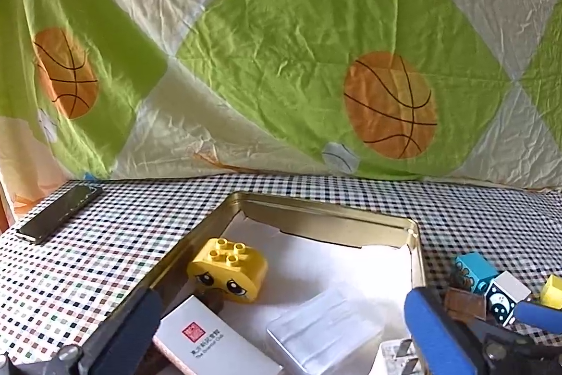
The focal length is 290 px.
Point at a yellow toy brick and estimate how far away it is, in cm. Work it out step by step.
Pixel: (226, 270)
Edge pixels: (197, 253), (262, 284)
Apparent size = sqrt((262 - 197)**2 + (284 - 253)**2) = 72 px
Physical size ~ 5.8 cm
Distance = focal length * physical size / apparent size = 290 * 5.8 / 72 = 23.4 cm
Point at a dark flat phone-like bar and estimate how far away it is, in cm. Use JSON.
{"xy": [60, 211], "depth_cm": 35.5}
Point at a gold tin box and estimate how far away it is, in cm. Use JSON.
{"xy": [415, 262], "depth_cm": 23.3}
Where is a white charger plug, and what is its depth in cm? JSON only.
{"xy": [398, 372], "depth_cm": 13.0}
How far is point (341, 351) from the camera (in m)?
0.178
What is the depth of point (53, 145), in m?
0.412
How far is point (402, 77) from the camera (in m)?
0.366
